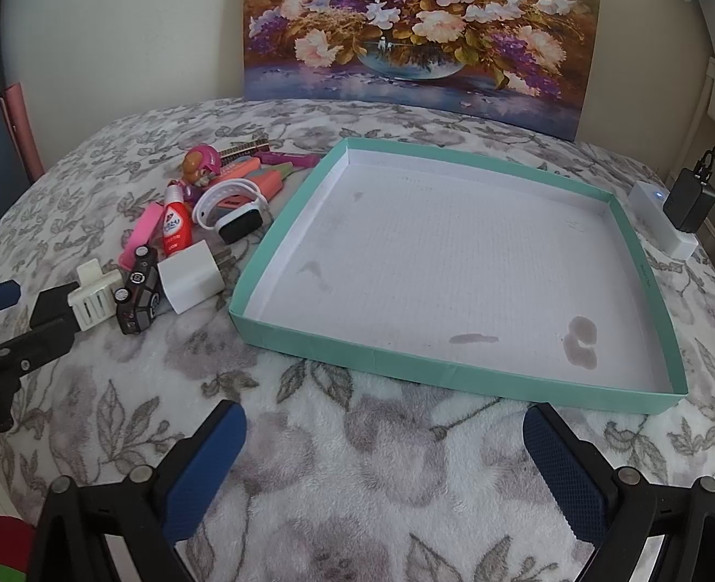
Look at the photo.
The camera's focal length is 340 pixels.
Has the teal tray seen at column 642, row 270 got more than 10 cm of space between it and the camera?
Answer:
Yes.
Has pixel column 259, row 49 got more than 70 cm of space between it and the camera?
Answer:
No.
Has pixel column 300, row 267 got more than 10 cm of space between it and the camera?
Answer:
Yes.
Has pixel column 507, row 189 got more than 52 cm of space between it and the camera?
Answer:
No.
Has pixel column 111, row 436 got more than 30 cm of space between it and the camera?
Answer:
No.
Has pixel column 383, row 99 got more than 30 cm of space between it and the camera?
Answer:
Yes.
